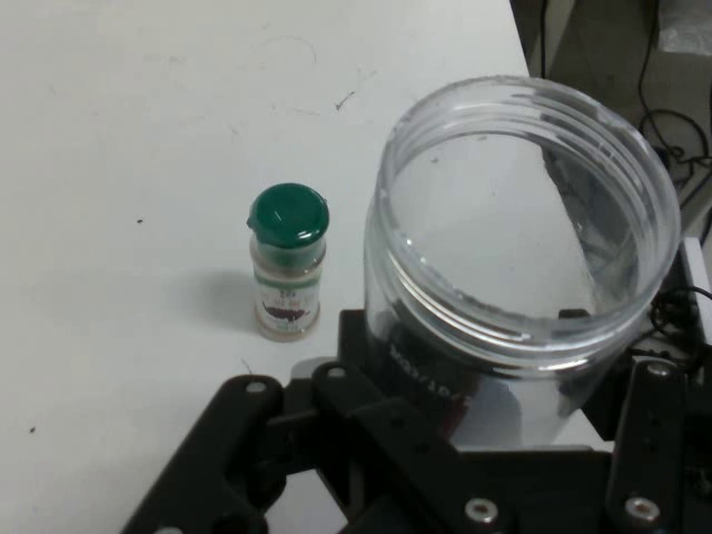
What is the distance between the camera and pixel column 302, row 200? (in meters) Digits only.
0.315

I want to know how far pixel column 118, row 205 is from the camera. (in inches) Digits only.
16.9

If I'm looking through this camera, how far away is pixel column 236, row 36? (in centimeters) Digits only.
51.8

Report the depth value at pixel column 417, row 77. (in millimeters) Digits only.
508

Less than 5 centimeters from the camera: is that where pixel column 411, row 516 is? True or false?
false

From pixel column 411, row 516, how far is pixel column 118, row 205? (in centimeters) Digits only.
37.3

